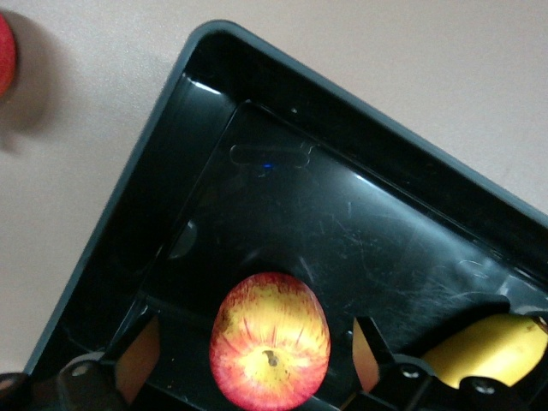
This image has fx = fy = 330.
Q: The apple @ column 270, row 350: how far above or below the gripper axis, as the wrist camera sees it?
A: 6 mm down
